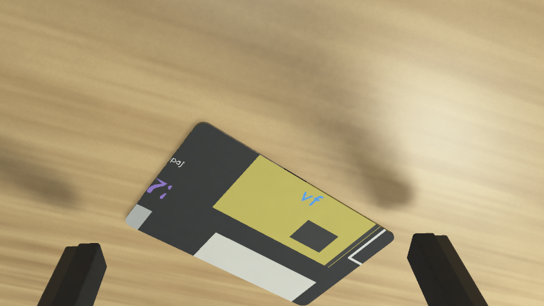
the card distance along gripper axis: 15 mm.
the spot at pixel [121, 96] depth along approach from the fingertips: 16 mm.
sideways offset of the spot at pixel [171, 104] from fingertips: Left: 25 mm.
